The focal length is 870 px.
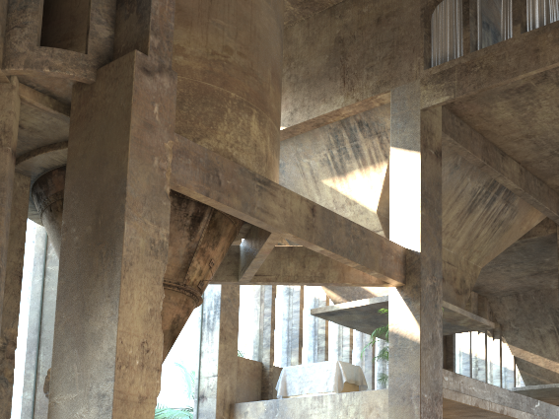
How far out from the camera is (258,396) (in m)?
17.9

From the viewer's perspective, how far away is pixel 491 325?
19261 millimetres

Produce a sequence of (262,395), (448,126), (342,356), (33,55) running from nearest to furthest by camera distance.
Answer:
1. (33,55)
2. (448,126)
3. (262,395)
4. (342,356)

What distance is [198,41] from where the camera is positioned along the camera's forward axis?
483 inches

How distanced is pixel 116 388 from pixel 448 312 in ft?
36.3

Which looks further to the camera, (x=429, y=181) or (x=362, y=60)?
(x=362, y=60)

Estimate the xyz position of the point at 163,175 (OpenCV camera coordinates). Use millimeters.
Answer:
(-1256, -353, 9536)

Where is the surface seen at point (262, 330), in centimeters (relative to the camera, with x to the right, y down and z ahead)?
(-35, 257, 1849)

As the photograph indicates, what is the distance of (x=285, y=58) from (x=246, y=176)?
22.3 ft

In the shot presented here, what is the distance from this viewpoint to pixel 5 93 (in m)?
10.0

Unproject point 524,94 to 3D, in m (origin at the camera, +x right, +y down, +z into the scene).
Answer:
(4.35, -1.97, 16.40)

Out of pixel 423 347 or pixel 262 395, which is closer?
pixel 423 347

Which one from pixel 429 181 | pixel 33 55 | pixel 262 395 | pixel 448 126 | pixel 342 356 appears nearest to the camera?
pixel 33 55

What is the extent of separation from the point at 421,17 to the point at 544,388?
1432cm

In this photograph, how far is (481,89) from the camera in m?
15.1

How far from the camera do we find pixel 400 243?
15.1 meters

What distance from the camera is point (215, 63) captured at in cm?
1231

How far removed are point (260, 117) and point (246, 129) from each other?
0.44 meters

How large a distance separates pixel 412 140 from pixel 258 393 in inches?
241

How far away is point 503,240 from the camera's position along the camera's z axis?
2072cm

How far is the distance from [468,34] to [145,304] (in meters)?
8.92

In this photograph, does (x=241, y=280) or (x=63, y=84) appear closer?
(x=63, y=84)

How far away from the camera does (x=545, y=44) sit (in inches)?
573
